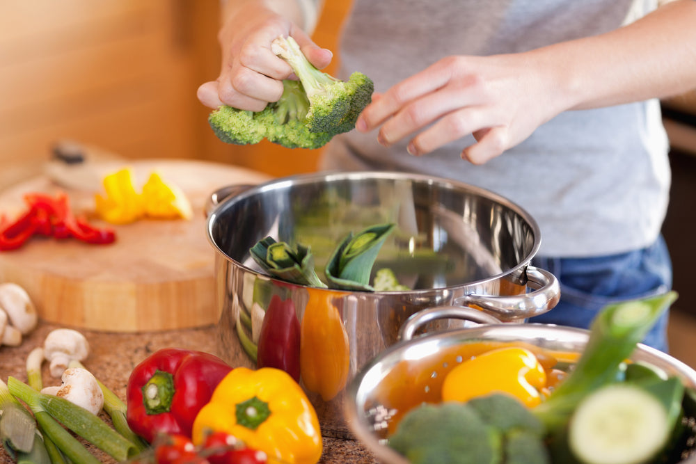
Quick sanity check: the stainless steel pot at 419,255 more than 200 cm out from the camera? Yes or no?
No.
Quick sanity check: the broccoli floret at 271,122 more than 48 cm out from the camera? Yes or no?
Yes.
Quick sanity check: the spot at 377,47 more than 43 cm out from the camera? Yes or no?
Yes.
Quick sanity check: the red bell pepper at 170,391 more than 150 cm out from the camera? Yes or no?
No.
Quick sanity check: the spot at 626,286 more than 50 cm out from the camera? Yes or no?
Yes.
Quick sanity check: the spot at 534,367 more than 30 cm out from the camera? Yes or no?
Yes.
